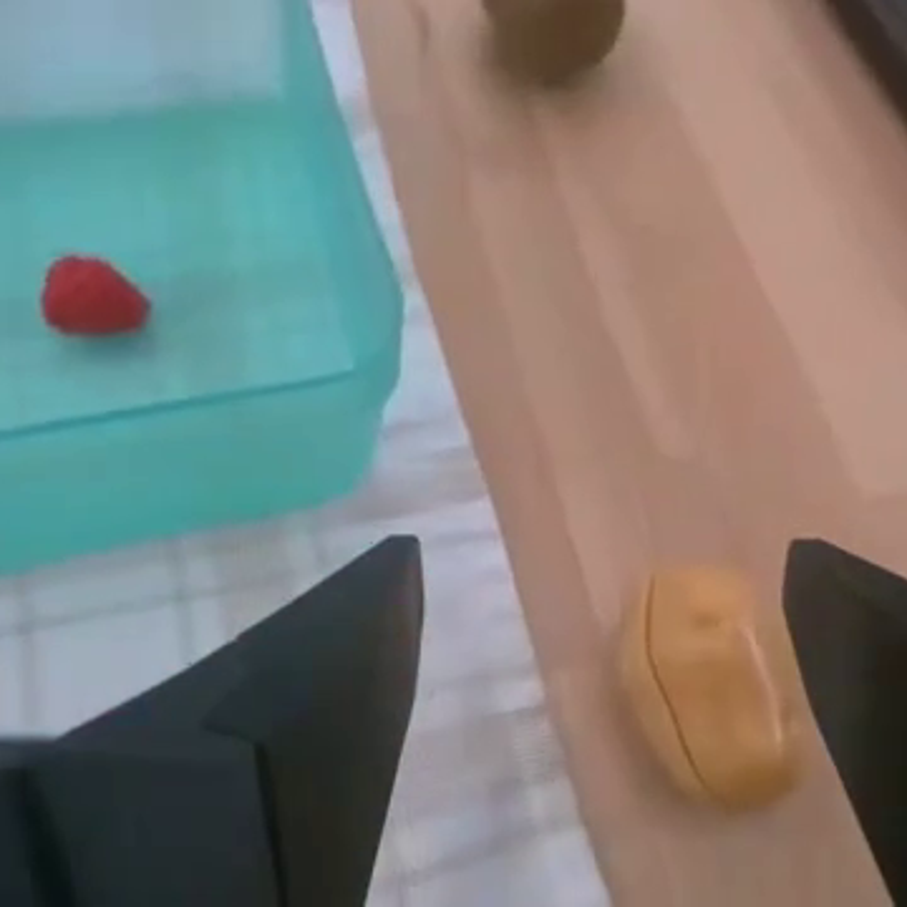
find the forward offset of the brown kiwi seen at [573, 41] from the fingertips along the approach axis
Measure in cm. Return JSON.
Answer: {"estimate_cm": 24.7}
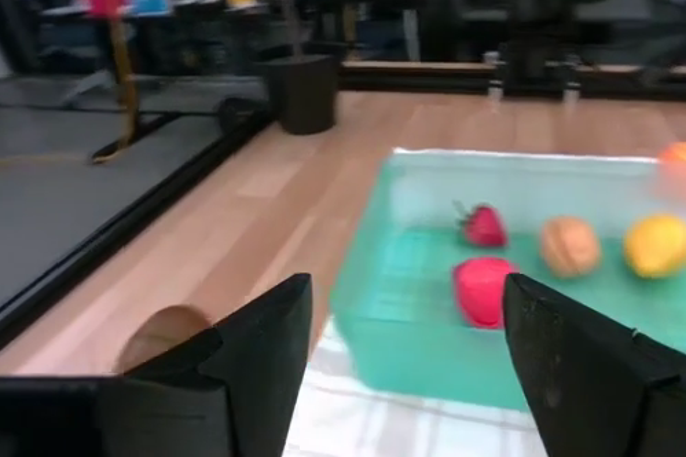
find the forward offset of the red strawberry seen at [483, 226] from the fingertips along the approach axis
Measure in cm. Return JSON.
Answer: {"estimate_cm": 23.3}
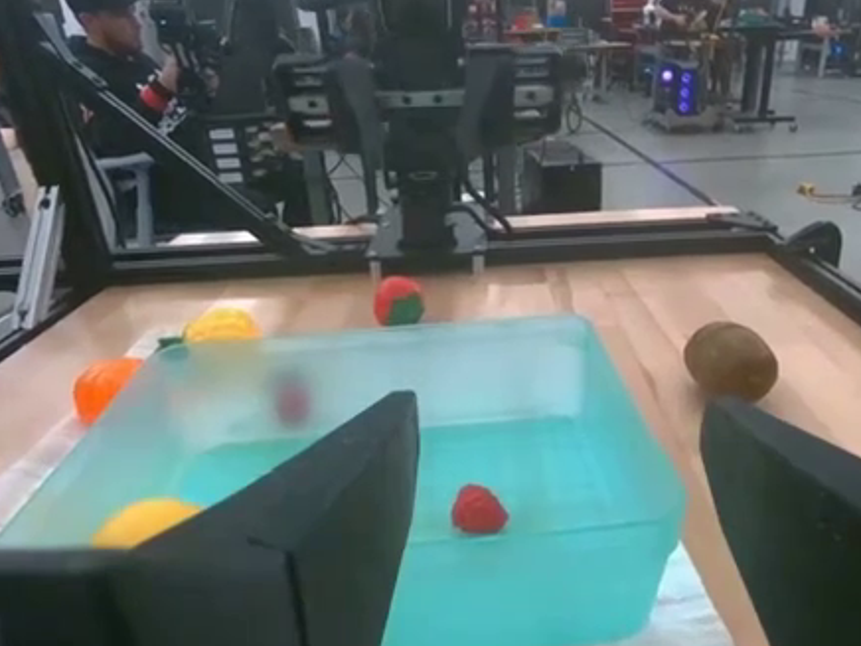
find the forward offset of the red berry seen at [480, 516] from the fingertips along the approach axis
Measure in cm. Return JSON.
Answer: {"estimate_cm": 16.4}
